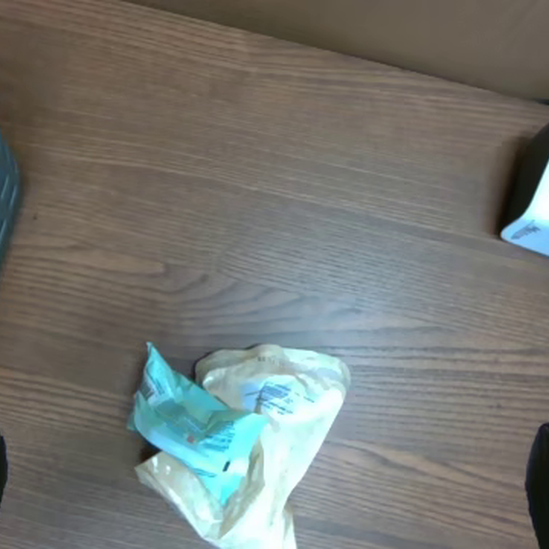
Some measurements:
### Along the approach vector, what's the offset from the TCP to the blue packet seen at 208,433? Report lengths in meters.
0.210 m.

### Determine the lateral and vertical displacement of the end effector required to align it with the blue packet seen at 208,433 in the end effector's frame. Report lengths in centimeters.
3.9 cm left, 19.7 cm down.

